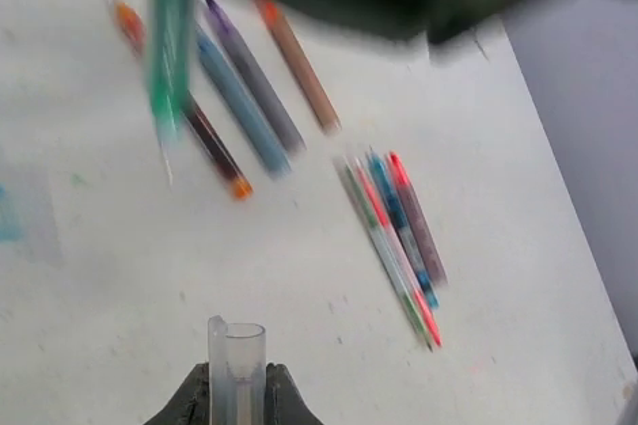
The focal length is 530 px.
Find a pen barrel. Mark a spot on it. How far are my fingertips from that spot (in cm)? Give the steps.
Where the fingertips would meet: at (245, 371), depth ≈ 14.8 cm
Pen barrel: at (283, 34), depth ≈ 33.8 cm
Forward = object depth - fingertip depth = 33.8 - 14.8 = 19.0 cm
Right of the fingertips ≈ 1.3 cm
Down from the fingertips ≈ -18.4 cm
Straight-line distance = sqrt(forward^2 + right^2 + down^2) = sqrt(19.0^2 + 1.3^2 + (-18.4)^2) = 26.5 cm
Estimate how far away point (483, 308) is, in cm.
43.3
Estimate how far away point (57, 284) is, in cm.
21.5
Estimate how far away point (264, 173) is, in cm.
30.7
